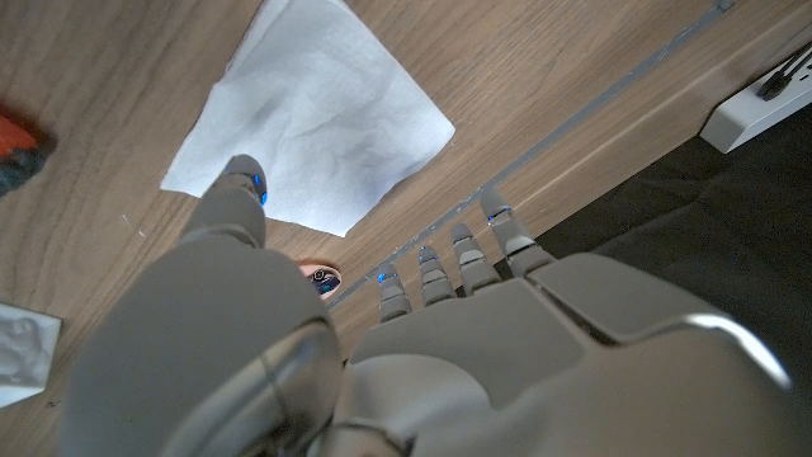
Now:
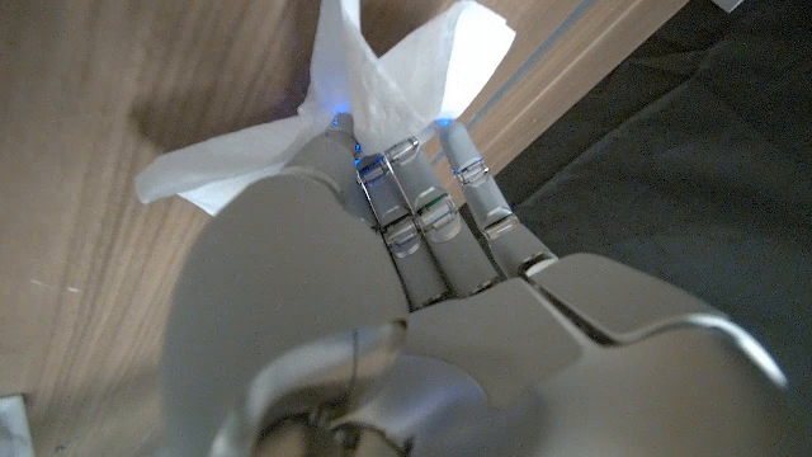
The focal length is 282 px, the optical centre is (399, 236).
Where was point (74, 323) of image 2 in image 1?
[127, 265]
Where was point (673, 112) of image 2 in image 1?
[678, 228]
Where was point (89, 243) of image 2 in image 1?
[168, 198]
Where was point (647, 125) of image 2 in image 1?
[653, 235]
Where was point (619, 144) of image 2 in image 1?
[626, 248]
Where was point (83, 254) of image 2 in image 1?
[161, 205]
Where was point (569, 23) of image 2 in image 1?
[564, 130]
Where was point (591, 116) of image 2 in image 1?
[600, 219]
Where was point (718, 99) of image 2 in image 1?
[722, 224]
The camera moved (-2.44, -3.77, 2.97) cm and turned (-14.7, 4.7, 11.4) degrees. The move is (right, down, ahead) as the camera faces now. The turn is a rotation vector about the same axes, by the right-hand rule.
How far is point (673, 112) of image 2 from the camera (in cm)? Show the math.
In image 1: (678, 228)
Lens distortion: small, but non-square pixels can throw off triangulation
Estimated depth ~ 39.2 cm
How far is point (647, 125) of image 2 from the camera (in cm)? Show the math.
In image 1: (653, 235)
Lens distortion: small, but non-square pixels can throw off triangulation
Estimated depth ~ 40.6 cm
